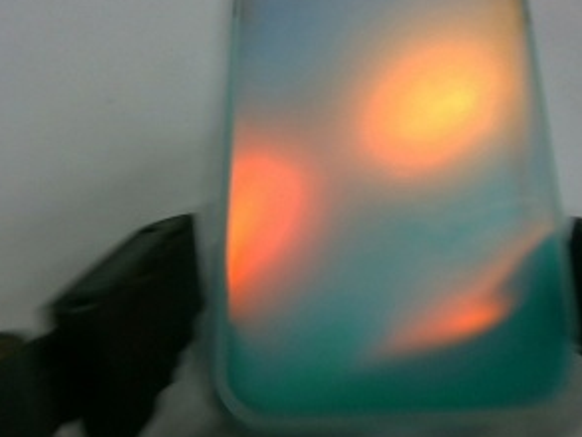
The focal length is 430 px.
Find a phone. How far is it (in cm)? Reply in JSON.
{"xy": [394, 287], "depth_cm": 8.4}
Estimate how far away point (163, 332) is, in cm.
7.3
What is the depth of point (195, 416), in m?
0.09
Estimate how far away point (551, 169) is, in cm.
10.9
